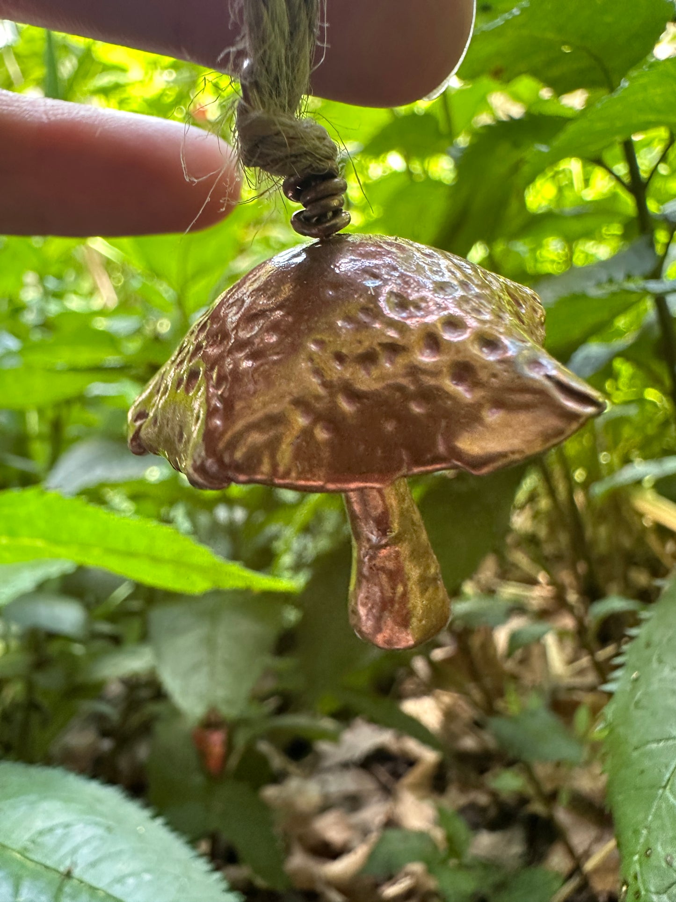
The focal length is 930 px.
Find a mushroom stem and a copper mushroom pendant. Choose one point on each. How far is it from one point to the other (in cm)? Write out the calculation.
Mushroom stem: pixel (393, 569), depth ≈ 9.2 cm
Copper mushroom pendant: pixel (363, 400), depth ≈ 8.1 cm
Difference across the image ≈ 1.6 cm
Depth difference = 9.2 - 8.1 = 1.1 cm
Straight-line distance = √(difference across the image² + depth difference²) = √(1.6² + 1.1²) = 1.9 cm
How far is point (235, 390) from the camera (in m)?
0.083
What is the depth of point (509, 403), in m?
0.079
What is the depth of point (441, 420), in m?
0.080
